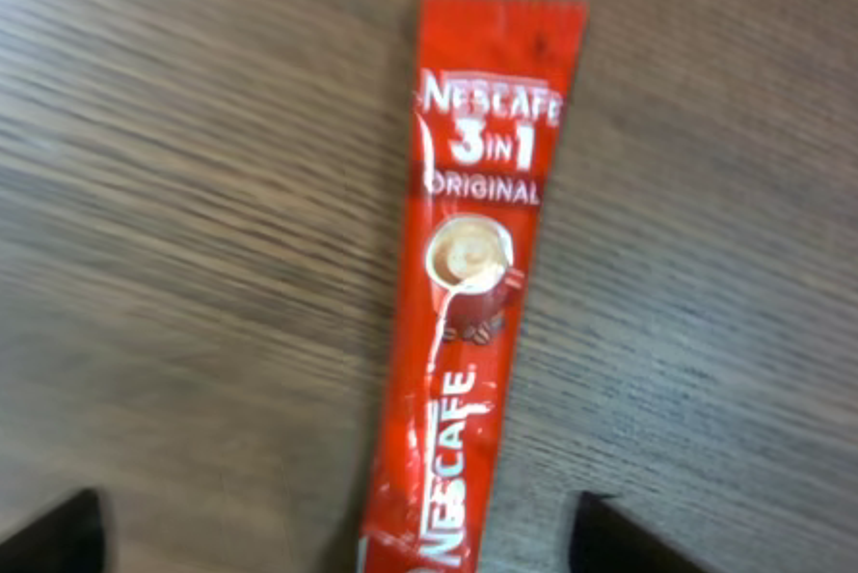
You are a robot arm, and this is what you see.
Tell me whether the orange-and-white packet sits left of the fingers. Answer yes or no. No.
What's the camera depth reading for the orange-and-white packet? About 12.6 centimeters.
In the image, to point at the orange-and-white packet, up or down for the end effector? Up.
